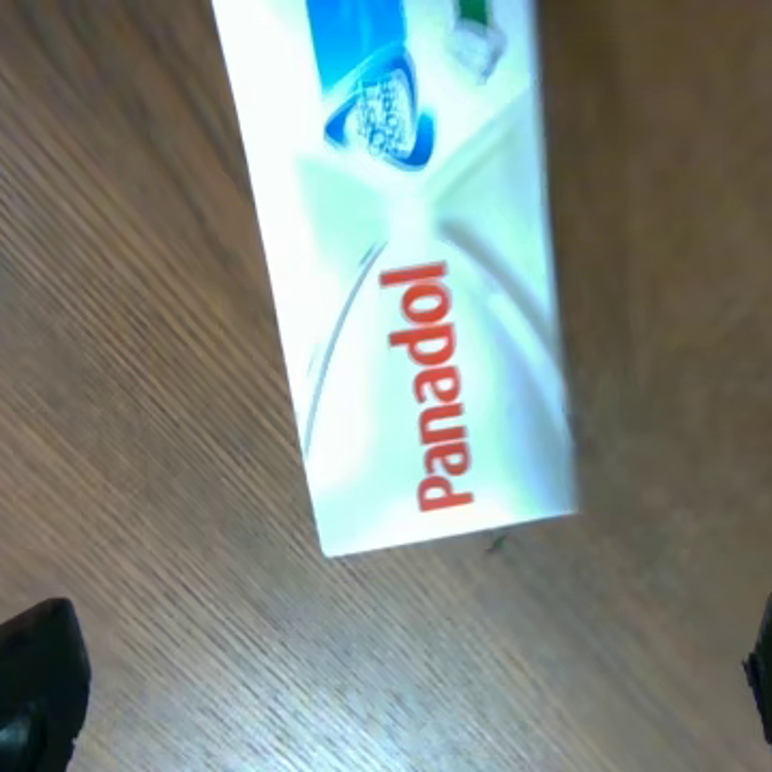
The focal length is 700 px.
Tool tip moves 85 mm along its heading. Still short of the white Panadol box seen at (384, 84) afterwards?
No
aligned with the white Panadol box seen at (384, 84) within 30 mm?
No
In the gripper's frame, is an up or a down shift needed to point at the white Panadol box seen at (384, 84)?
Up
